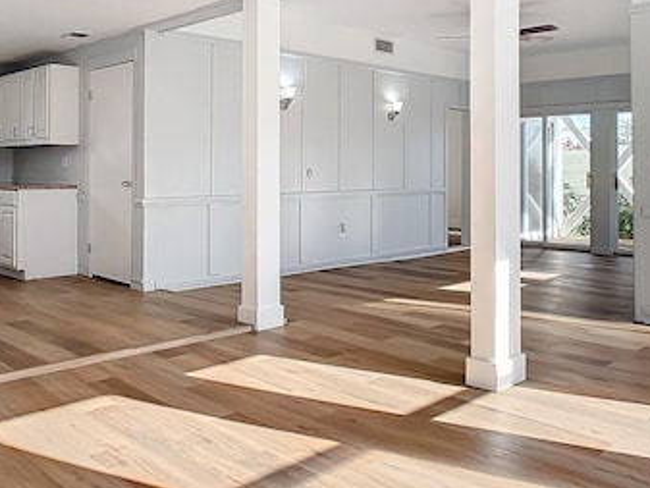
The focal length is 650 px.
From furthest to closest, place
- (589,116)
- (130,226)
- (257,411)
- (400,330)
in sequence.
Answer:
(589,116) → (130,226) → (400,330) → (257,411)

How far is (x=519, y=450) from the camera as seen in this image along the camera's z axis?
279 cm

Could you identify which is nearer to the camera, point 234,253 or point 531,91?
point 234,253

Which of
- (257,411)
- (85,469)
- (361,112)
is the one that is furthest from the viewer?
(361,112)

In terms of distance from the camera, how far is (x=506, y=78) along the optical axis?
10.9 ft

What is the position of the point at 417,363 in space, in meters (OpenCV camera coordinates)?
(0.55, 0.69, 4.00)

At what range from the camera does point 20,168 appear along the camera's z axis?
8.48 meters

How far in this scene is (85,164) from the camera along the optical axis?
7135 mm

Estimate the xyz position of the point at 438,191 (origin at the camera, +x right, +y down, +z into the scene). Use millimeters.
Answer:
(1614, -768, 9285)

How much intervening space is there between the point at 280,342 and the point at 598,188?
21.3 feet

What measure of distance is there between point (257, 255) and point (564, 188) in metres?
6.97

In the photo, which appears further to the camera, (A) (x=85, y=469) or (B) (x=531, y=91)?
(B) (x=531, y=91)

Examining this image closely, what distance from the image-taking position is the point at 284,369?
3.88 metres

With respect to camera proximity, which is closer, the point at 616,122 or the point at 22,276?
the point at 22,276

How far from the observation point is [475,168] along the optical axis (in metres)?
3.43

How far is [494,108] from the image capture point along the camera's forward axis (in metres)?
3.30

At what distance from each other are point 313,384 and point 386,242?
5107mm

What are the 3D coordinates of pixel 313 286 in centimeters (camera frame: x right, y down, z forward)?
(-12, 40, 663)

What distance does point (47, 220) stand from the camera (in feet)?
23.2

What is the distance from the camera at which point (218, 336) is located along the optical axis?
15.1 feet

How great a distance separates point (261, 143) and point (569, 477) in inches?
118

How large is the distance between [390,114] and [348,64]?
998 mm

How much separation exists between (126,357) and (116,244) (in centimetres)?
288
